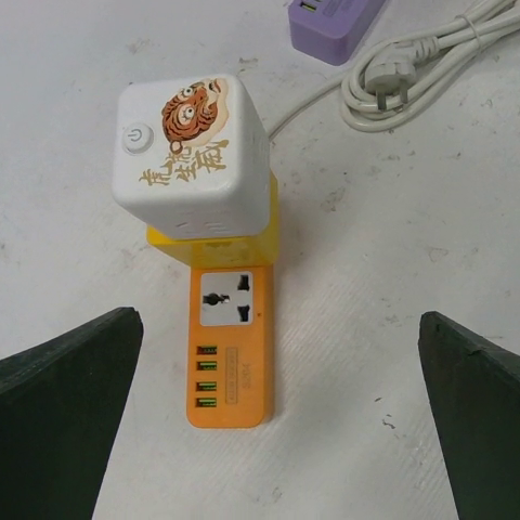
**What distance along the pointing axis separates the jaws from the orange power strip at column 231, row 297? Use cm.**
Approx. 8.9 cm

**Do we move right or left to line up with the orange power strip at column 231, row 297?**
Left

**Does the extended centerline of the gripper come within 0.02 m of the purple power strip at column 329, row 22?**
No

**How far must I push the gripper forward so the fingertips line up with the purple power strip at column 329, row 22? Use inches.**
Approx. 10.3 in

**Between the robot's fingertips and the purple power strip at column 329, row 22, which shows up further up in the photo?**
The purple power strip at column 329, row 22

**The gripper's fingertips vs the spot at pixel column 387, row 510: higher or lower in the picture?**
Higher

